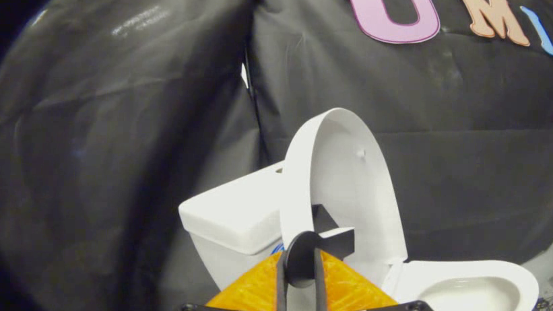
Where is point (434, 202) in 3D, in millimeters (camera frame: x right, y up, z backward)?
(499, -170, -556)

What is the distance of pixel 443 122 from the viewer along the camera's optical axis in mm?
507

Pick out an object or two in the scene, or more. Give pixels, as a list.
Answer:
- tank [238, 213]
- white toilet lid [344, 180]

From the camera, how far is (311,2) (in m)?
0.570

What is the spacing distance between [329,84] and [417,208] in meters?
0.530

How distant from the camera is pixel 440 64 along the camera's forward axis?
1.536 ft

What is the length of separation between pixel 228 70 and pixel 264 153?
11.63 inches

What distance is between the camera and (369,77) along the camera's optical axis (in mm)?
567

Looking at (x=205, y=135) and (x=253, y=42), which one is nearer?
(x=205, y=135)

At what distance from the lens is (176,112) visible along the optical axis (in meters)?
0.406

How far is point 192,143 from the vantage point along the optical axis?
1.514 feet

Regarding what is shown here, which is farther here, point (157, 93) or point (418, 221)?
point (418, 221)

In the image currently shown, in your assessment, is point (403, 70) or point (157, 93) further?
point (403, 70)

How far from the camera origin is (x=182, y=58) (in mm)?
399

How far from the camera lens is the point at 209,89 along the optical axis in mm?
485

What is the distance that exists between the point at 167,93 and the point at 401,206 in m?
0.723

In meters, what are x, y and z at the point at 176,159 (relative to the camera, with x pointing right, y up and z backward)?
(-0.206, -0.007, -0.419)

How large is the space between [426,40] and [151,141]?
77.1 cm
